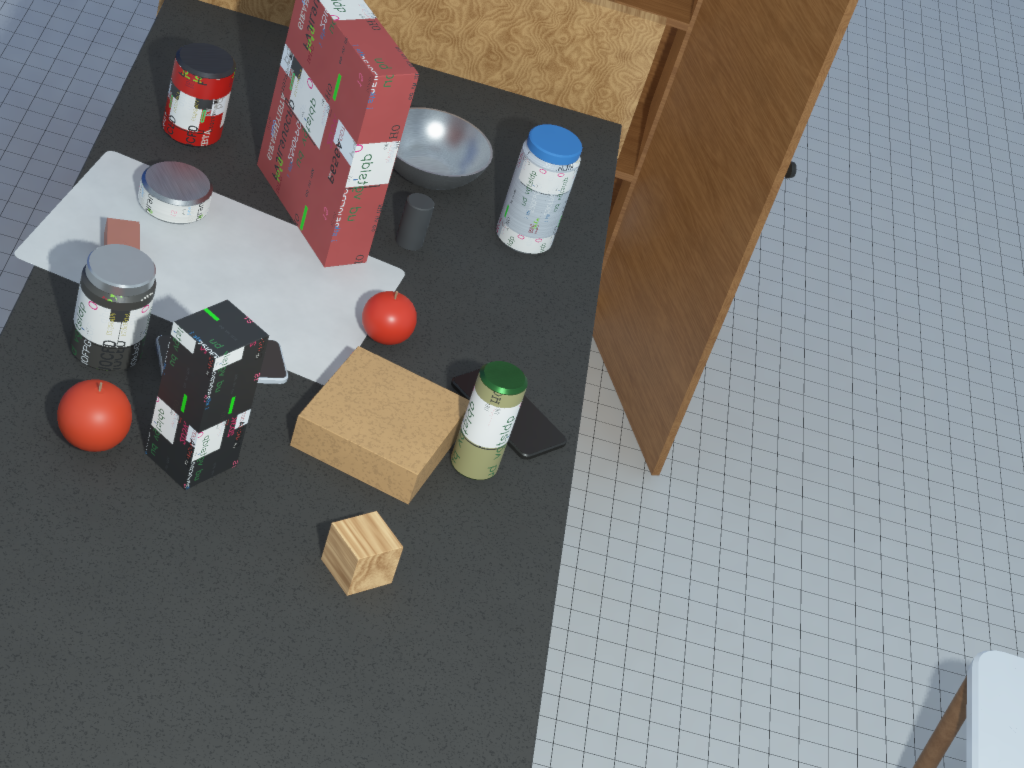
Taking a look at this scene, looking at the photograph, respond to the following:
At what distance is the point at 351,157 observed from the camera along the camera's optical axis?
251.8 centimetres

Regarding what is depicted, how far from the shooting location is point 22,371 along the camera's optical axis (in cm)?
234.3

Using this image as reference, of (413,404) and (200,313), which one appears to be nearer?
(200,313)

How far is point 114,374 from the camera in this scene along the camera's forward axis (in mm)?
2377

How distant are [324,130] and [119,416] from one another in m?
0.494

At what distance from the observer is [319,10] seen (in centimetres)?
253.8

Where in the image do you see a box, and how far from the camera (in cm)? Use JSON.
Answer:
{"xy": [336, 125], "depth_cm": 253.9}

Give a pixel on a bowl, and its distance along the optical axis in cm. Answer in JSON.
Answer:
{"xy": [441, 150], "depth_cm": 285.1}

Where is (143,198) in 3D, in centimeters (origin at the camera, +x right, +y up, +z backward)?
(-43.4, 21.9, -259.6)

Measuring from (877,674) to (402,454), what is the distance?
1.412 meters

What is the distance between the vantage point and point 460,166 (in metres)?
2.836

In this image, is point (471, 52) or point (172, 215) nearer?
point (172, 215)

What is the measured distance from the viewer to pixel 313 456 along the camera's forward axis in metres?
2.360

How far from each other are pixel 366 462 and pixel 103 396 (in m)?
0.286

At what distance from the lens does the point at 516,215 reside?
8.891ft

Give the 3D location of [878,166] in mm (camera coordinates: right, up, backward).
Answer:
(779, 462, -4687)

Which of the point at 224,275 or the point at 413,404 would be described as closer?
the point at 413,404

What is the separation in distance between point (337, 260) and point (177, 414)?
0.443 m

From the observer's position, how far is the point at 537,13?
9.655ft
